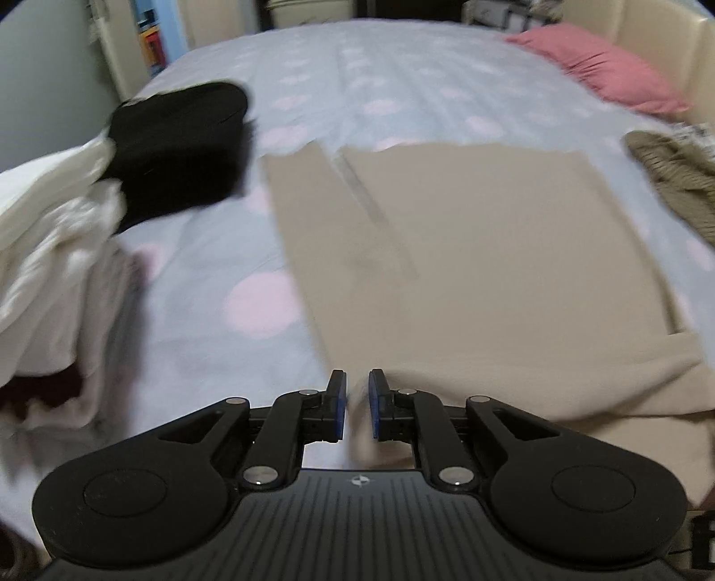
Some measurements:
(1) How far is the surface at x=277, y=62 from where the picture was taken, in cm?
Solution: Approx. 74.3 cm.
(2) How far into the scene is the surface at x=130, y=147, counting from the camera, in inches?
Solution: Approx. 12.4 in.
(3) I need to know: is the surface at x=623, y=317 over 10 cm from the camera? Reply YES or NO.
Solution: YES.
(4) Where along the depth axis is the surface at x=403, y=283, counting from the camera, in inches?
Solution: Approx. 12.4 in.
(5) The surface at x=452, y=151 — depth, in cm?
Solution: Approx. 44.1 cm.
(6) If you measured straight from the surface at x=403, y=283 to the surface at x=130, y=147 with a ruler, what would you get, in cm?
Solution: Approx. 37.4 cm.
